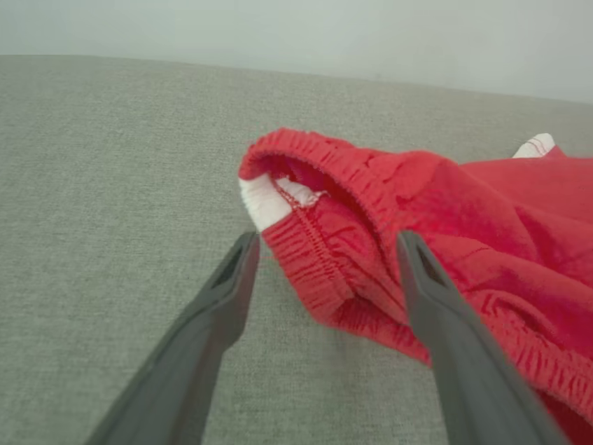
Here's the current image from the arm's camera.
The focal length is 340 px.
1. what is the distance from camera to the spot at pixel (489,30) minus the distance to the spot at pixel (357,262)
(in inches) Answer in JSON.
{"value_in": 11.4}
2. What is the Euclidean distance between the spot at pixel (430,20) and the spot at pixel (140,24)? (in inches) Answer in JSON.
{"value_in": 14.1}
3. I'd like to know which is nearer the camera: the spot at pixel (127,98) or the spot at pixel (325,49). Answer in JSON.
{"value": "spot at pixel (127,98)"}
4. Tell me the distance from the viewpoint to the spot at pixel (543,77). (in inches) Answer in JSON.
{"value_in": 18.0}
5. Range to the spot at pixel (140,24)? (in inches) Answer in JSON.
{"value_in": 16.9}
